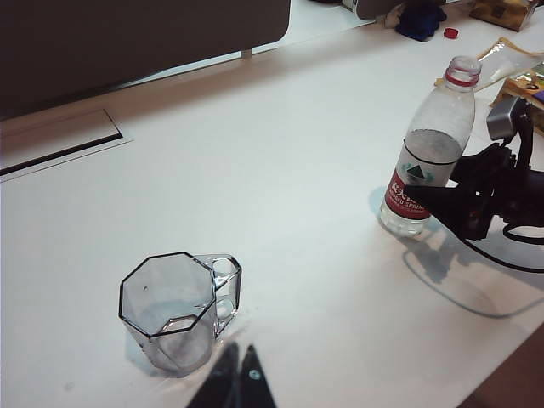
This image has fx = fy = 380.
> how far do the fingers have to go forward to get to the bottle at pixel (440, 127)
32.2 centimetres.
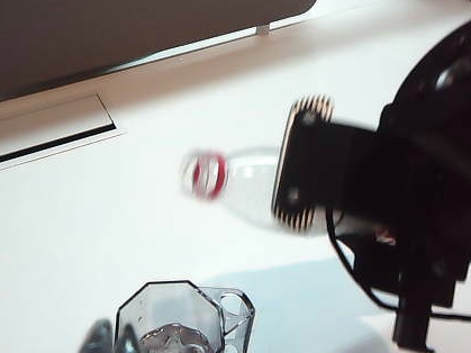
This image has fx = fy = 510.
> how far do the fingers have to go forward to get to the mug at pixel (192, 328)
22.8 centimetres.
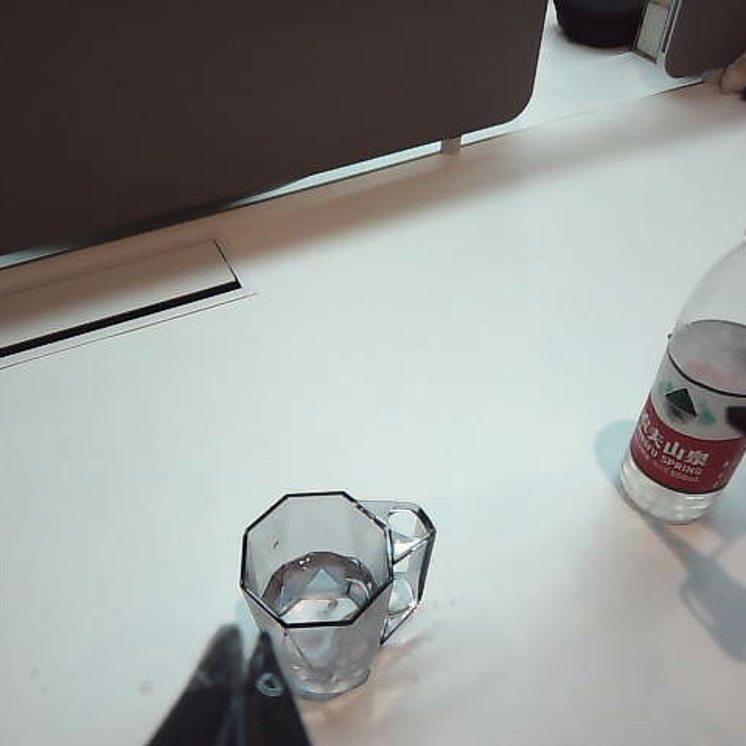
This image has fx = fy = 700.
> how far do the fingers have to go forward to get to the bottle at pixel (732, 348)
27.5 centimetres.
